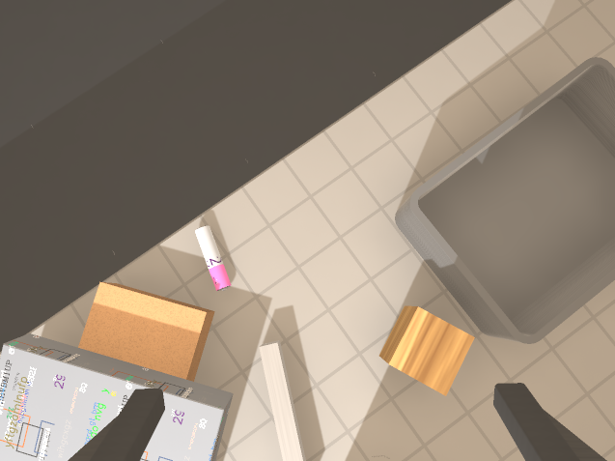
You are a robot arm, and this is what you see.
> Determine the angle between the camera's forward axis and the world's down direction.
9°.
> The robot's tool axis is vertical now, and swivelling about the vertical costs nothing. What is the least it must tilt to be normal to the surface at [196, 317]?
0°.
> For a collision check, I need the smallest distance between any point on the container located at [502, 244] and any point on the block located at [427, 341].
1.5 cm.
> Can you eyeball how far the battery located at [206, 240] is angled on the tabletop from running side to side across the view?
68°.
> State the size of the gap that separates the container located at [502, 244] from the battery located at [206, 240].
12.0 cm.
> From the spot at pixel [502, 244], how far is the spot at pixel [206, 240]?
20.0 cm.
